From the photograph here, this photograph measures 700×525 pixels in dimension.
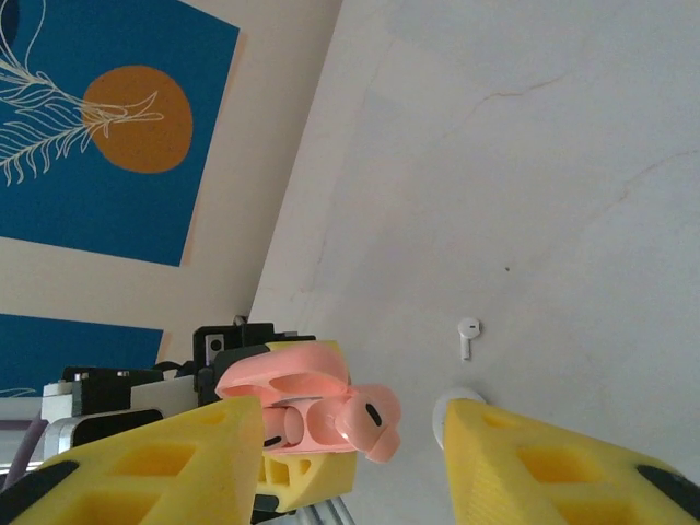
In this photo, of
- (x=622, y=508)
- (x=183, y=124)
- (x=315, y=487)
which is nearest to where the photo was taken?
(x=622, y=508)

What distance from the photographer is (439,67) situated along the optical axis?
1.408 ft

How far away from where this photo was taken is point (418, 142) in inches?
17.18

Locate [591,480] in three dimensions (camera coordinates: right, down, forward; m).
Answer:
(0.036, 0.032, 0.063)

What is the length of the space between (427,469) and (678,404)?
0.193 meters

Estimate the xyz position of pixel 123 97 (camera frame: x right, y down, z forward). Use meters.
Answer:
(-0.341, -0.250, 0.647)

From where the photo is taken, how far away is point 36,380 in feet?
2.331

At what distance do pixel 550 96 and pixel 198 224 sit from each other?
604mm

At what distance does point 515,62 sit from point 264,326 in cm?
28.6

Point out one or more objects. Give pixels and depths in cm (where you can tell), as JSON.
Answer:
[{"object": "white case", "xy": [441, 413]}, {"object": "white earbud", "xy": [468, 331], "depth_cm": 32.4}]

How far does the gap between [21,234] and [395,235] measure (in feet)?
1.890

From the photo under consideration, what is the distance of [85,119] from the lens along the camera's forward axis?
2.079ft

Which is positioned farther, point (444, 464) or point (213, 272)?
point (213, 272)

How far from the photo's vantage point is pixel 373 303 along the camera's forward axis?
17.74 inches

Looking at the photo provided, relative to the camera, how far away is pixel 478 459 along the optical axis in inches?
2.79

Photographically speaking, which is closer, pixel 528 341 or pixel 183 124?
pixel 528 341

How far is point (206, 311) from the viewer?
80.5 cm

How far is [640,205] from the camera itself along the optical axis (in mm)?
244
